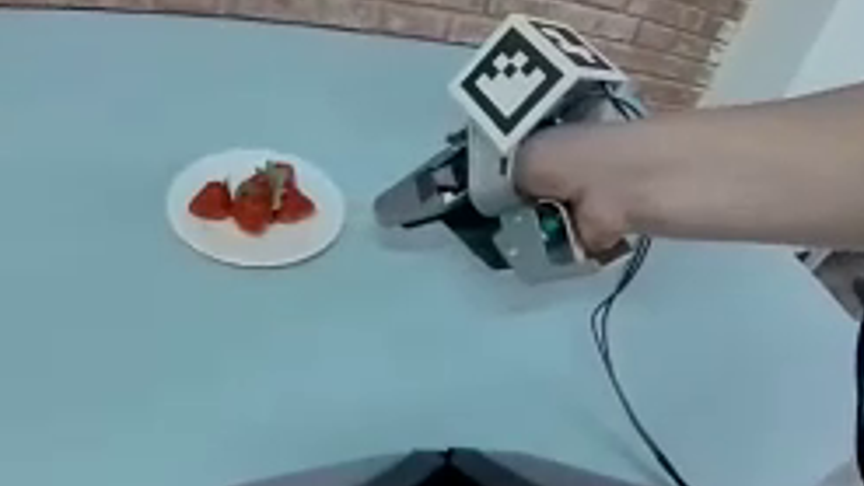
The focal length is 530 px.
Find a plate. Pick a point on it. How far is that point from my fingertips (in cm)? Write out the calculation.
Where the fingertips would meet: pixel (480, 446), depth ≈ 11.0 cm
Plate: pixel (285, 243), depth ≈ 42.8 cm
Ahead = object depth − fingertip depth = 42.8 − 11.0 = 31.8 cm
Right of the fingertips ≈ -14.0 cm
Down from the fingertips ≈ -2.1 cm
Total distance = √(ahead² + right² + down²) = √(31.8² + (-14.0)² + (-2.1)²) = 34.8 cm
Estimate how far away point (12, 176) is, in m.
0.399
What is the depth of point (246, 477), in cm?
28.8
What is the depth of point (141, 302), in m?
0.355
